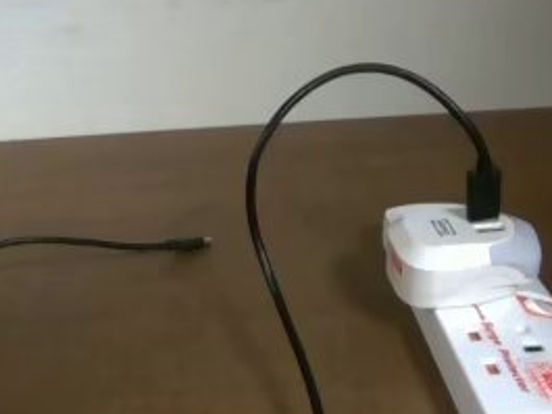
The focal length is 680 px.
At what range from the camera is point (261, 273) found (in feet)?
1.39

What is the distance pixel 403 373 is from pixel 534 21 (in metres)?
0.38

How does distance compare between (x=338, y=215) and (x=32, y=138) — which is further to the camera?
(x=32, y=138)

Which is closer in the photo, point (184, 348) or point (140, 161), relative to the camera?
point (184, 348)

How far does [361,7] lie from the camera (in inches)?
23.16

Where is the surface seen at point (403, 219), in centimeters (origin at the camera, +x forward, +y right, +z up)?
(37.7, 6.5, -0.7)

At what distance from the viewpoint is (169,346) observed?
36.4 centimetres

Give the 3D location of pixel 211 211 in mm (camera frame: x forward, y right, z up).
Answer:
(491, -48, -3)

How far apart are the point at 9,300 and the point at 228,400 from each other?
0.16 m

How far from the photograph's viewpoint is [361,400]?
337mm

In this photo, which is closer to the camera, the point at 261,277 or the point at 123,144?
the point at 261,277

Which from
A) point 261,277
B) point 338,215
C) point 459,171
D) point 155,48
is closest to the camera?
point 261,277

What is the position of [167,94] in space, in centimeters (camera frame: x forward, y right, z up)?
(60.4, -9.8, 10.1)

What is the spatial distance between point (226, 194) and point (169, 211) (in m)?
0.05

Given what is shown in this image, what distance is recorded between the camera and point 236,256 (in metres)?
0.44

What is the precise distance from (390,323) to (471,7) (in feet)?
1.08

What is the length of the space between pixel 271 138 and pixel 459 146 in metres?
0.15

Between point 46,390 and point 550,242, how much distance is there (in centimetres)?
31.9

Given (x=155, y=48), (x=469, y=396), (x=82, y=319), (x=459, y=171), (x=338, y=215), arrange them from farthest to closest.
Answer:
1. (x=155, y=48)
2. (x=459, y=171)
3. (x=338, y=215)
4. (x=82, y=319)
5. (x=469, y=396)

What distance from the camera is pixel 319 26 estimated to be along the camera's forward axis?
0.59 metres

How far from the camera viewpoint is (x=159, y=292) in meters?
0.41

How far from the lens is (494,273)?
356mm

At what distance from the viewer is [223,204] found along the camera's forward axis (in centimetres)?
50.0
